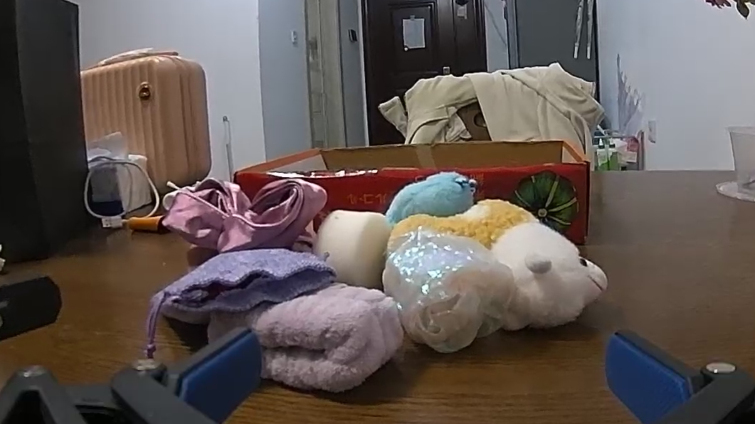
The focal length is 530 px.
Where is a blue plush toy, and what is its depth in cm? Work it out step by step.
Position in the image: (443, 194)
Edge pixels: (391, 202), (474, 190)
Span in the image = √((474 − 391)² + (202 − 190)²) = 84 px
Physical span ≈ 6.3 cm
Distance = focal length × physical span / span in the image = 530 × 6.3 / 84 = 39.8 cm
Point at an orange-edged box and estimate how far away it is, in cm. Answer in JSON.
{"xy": [542, 178], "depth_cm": 43.4}
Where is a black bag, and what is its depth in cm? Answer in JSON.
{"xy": [13, 92], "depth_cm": 41.7}
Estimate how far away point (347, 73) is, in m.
4.62
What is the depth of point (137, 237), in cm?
54.8
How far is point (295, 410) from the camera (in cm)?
21.9
